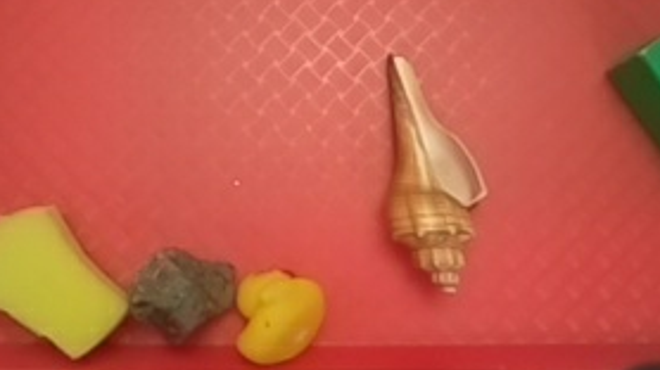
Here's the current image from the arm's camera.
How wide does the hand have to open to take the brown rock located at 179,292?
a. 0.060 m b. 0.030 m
b.
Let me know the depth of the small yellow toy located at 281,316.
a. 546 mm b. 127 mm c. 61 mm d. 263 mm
d.
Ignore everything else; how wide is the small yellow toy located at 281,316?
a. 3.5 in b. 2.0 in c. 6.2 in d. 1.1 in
d.
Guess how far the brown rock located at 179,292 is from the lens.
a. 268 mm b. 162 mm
a.
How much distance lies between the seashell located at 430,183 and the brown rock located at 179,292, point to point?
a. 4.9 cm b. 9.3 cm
b.
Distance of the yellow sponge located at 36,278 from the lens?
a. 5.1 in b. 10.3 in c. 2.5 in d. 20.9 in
b.
